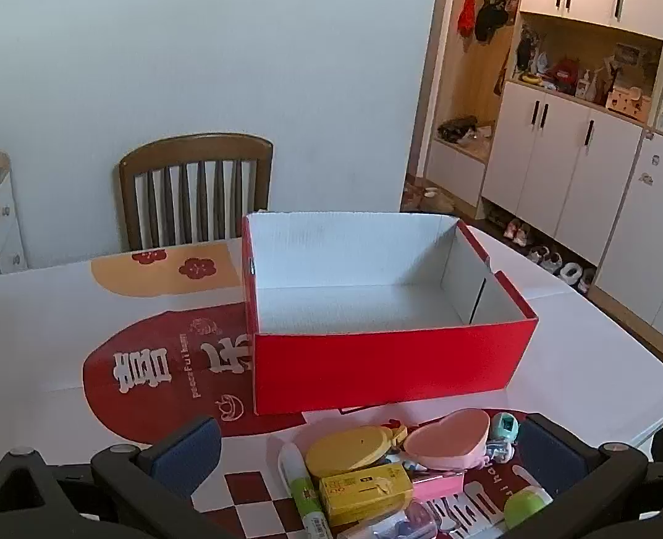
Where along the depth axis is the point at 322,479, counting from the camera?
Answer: It's about 33.5cm away.
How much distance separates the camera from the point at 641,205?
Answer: About 184.9cm from the camera.
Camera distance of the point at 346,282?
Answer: Roughly 61.3cm.
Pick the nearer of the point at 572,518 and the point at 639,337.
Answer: Pretty sure it's the point at 572,518.
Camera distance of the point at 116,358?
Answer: It's 45.3cm away.
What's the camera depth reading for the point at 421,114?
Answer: Around 322.2cm.
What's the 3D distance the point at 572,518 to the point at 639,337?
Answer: Roughly 241.3cm.
